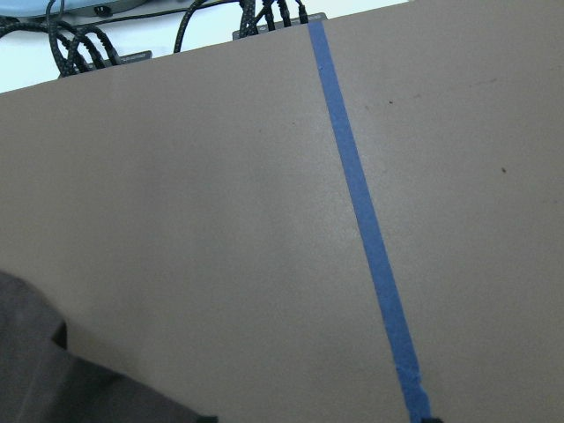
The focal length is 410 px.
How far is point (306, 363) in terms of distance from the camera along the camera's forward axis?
18.6 centimetres

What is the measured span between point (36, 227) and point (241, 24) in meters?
0.21

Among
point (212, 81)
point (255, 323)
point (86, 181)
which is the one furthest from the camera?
point (212, 81)

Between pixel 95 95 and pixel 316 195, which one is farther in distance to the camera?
pixel 95 95

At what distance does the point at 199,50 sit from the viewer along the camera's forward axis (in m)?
0.28

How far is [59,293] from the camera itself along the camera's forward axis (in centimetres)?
21.4

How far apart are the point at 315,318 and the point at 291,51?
17.3 cm

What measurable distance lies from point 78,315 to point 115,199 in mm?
66

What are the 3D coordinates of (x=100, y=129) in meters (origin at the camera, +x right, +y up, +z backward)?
(-0.115, 0.051, -0.258)

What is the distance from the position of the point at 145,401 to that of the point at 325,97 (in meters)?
0.19

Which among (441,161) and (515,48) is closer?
(441,161)

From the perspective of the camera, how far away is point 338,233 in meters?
0.21

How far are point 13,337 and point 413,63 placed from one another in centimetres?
27.0

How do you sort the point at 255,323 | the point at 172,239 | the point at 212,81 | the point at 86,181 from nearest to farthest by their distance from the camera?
the point at 255,323 → the point at 172,239 → the point at 86,181 → the point at 212,81

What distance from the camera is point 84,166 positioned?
24.7 cm

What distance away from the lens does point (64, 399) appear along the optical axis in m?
0.19

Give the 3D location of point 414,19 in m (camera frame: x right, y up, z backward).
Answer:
(0.087, 0.126, -0.268)

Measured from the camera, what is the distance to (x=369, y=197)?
218mm

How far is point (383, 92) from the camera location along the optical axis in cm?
24.6

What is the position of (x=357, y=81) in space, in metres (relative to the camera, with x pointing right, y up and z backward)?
(0.046, 0.080, -0.252)

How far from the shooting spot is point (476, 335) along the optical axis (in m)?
0.18

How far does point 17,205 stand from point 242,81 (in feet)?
0.51

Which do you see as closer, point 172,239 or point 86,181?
point 172,239
